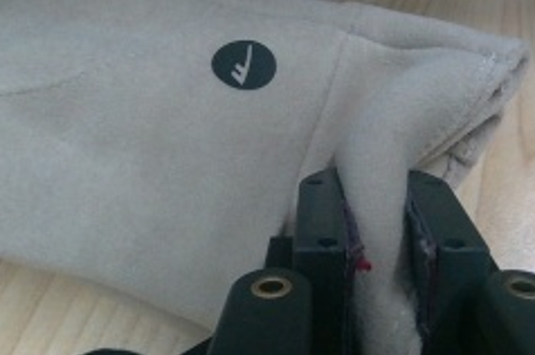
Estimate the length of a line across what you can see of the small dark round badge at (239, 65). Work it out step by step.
Actual size ≈ 1.9 cm
Endpoints: (212, 65), (275, 65)
Size in pixels = 275 - 212 = 63 px
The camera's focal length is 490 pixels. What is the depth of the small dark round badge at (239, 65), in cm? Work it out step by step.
Distance = focal length × actual size / size in pixels = 490 × 1.9 / 63 = 14.8 cm
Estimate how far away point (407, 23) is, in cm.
15.6
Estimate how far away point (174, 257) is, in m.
0.11
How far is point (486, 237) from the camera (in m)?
0.13
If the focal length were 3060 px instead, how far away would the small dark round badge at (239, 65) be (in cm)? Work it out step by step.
Distance = focal length × actual size / size in pixels = 3060 × 1.9 / 63 = 92.3 cm
